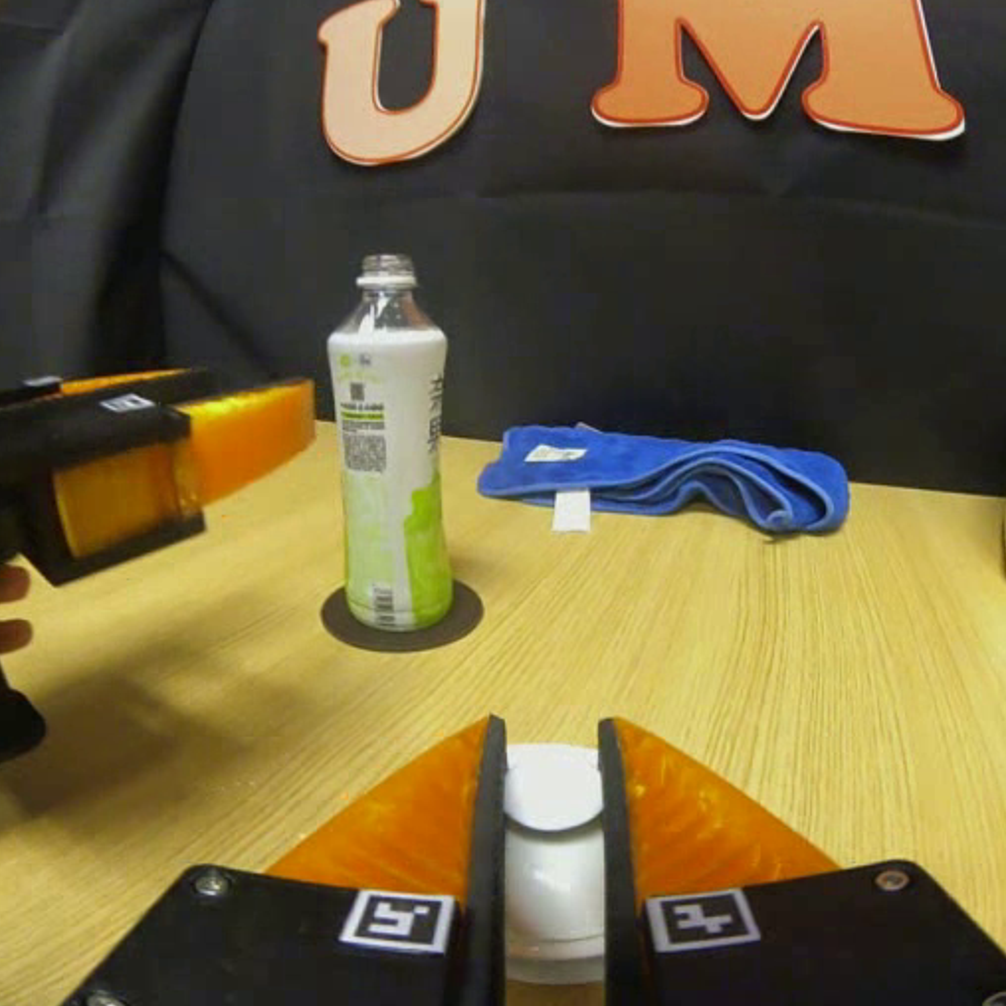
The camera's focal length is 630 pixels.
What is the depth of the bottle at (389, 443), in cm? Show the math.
Physical size: about 5.1 cm
Edges: (340, 445), (439, 442)
Size in the image = sqrt((439 - 340)^2 + (445 - 442)^2) = 99 px
Distance from the camera = focal length * physical size / size in the image = 630 * 5.1 / 99 = 32.5 cm
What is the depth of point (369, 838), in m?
0.092
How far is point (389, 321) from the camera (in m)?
0.294
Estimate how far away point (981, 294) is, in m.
0.452
